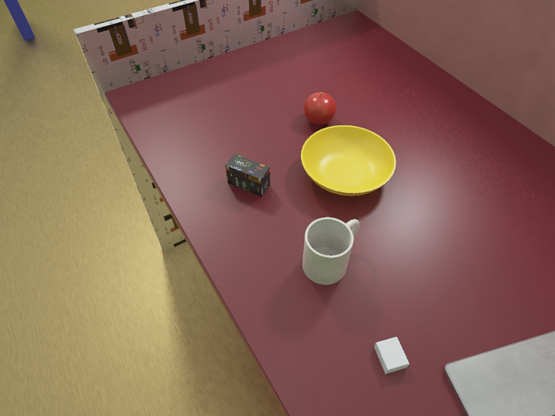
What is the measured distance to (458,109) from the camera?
0.936m

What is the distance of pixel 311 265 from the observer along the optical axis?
2.120 feet

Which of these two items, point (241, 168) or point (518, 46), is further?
point (518, 46)

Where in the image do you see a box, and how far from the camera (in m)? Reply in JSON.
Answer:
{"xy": [248, 175], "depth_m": 0.752}

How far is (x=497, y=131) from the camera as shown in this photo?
0.893 meters

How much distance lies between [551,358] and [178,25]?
94.6cm

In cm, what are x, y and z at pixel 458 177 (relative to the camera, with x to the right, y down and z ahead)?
(34.8, -5.9, 81.3)

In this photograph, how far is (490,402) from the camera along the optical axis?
554mm

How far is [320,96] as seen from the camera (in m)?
0.867

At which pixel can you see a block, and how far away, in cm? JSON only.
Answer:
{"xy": [391, 355], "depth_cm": 58.6}

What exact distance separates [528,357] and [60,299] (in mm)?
1345

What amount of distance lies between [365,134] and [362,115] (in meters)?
0.108

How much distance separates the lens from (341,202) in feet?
2.544

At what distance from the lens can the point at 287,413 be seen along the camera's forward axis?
55.8cm

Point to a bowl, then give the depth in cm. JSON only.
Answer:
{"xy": [347, 160], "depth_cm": 83.5}

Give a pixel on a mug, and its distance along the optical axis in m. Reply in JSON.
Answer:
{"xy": [328, 243], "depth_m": 0.701}

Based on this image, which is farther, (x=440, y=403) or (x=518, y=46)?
(x=518, y=46)

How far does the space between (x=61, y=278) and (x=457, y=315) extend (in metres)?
1.300

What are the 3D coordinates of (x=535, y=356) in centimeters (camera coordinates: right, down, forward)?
(36.1, 20.7, 59.1)

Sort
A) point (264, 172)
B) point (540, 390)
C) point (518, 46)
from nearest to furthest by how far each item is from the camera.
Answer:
point (540, 390) → point (264, 172) → point (518, 46)

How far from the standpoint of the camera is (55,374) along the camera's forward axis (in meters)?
1.254
